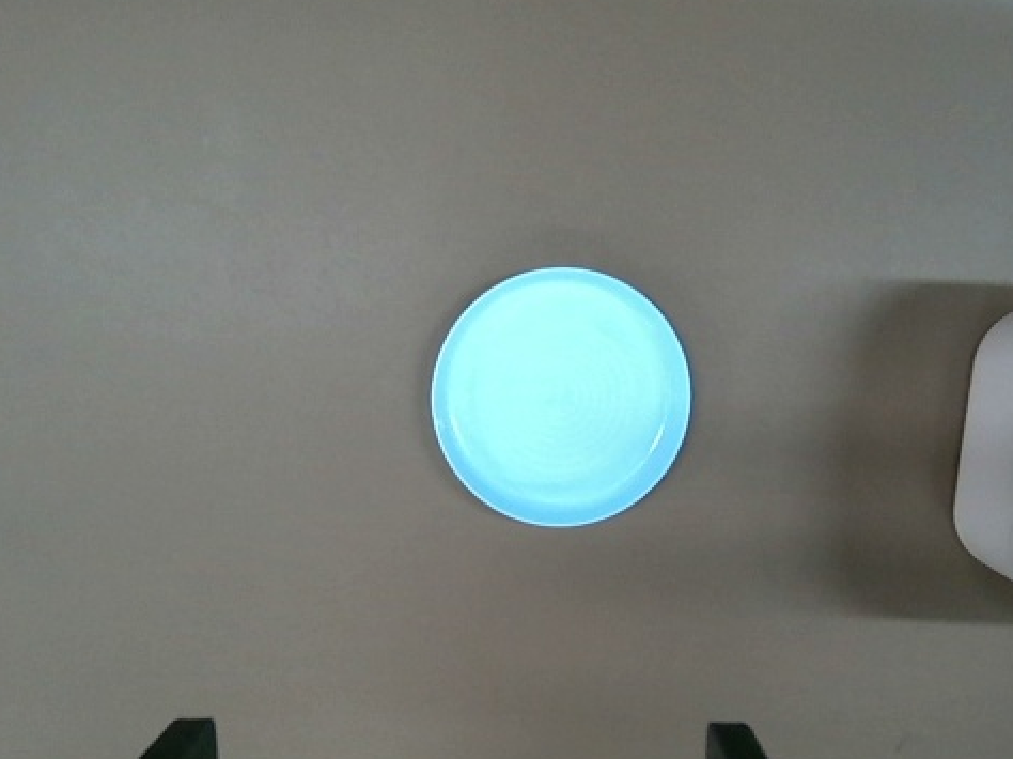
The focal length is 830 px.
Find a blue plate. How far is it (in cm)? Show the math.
Location: (560, 388)
Opposite edges: (432, 396), (689, 396)
Size in the image = 689 - 432 = 257 px
Physical size ≈ 18.6 cm
Depth = focal length × physical size / size in the image = 830 × 18.6 / 257 = 60.1 cm
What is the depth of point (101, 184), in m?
0.584
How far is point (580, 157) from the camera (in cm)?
58.9
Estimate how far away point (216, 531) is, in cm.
62.3
